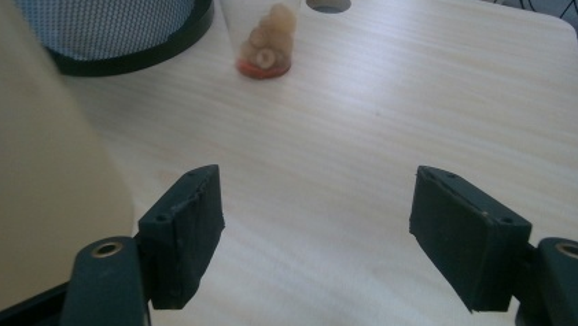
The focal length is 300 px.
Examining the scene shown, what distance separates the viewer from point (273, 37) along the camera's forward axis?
23.1cm

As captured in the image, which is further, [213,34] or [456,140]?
[213,34]

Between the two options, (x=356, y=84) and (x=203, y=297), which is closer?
(x=203, y=297)

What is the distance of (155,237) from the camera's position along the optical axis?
2.61 inches

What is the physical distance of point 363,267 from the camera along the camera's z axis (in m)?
0.166

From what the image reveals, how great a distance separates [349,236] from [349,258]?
0.043 feet

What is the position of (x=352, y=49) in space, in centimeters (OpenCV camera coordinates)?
(5.9, -10.6, 27.8)

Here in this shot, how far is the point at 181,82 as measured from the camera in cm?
24.7

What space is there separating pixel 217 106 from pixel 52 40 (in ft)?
0.419

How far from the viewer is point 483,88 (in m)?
0.254

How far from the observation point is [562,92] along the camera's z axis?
253 millimetres

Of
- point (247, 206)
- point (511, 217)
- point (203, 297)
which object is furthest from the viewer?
point (247, 206)

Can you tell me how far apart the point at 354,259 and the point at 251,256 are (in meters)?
0.058

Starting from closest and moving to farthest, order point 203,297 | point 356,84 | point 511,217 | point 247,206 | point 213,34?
point 511,217, point 203,297, point 247,206, point 356,84, point 213,34

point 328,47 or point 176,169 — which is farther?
point 328,47

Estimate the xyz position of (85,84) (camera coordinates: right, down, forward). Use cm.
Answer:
(-16.7, -6.5, 24.4)

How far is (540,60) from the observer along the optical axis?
0.278 metres

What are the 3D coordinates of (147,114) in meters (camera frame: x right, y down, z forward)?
(-0.108, -0.037, 0.226)

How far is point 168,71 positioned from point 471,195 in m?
0.249

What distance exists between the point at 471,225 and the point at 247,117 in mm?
180

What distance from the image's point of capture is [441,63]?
270 millimetres

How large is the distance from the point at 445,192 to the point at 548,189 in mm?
177

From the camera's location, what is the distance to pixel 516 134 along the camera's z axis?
0.224 m
